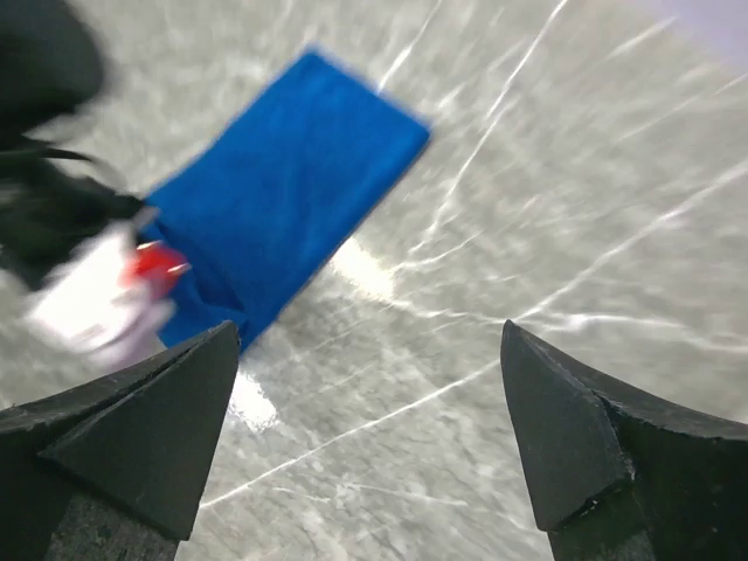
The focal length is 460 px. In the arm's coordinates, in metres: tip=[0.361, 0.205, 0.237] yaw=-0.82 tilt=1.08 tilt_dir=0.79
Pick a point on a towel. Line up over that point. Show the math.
Towel: pixel (292, 187)
Going straight down, the gripper lands at: (403, 357)
Gap right in the picture ≈ -0.096 m
Gap up in the picture ≈ 0.148 m
Picture right, in the arm's axes = (cos(yaw), sin(yaw)) = (cos(-0.82), sin(-0.82)) = (0.682, -0.731)
Picture up, in the arm's axes = (-sin(yaw), cos(yaw)) = (0.731, 0.682)
Move = gap right × picture right + gap up × picture up = -0.096 × (0.682, -0.731) + 0.148 × (0.731, 0.682) = (0.043, 0.171) m
New position = tip + move = (0.361, 0.205) + (0.043, 0.171) = (0.404, 0.376) m
Length of the move = √(0.043² + 0.171²) = 0.176 m
Lined up to begin with (within 0.02 m)? 0.176 ≥ 0.02, so no
